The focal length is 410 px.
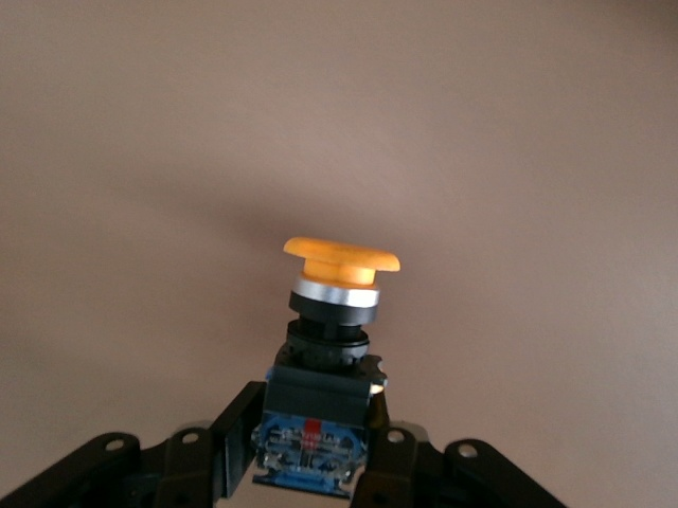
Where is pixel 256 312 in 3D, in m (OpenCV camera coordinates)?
(-0.075, 0.051, 0.364)

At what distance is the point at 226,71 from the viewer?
1.079 ft

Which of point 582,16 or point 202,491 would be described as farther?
point 582,16

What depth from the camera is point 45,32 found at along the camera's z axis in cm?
31.9

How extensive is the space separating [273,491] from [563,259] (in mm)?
347

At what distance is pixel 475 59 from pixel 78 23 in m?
0.317

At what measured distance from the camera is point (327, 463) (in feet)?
0.425

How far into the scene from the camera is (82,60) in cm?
32.4

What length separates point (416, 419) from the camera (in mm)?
387

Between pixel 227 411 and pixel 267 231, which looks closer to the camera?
pixel 227 411

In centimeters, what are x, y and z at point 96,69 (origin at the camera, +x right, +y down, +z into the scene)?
(-19.6, -14.9, 32.5)

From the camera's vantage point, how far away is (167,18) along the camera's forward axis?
0.320 meters

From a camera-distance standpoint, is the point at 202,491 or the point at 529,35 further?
the point at 529,35

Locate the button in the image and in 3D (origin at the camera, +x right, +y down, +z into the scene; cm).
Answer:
[328, 318], at (-0.4, 2.0, 13.3)

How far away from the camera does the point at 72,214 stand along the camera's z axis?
34.3cm

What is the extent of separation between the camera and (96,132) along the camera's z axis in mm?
333

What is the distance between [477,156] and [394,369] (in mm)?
204

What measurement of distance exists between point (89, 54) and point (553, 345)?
47.0 cm
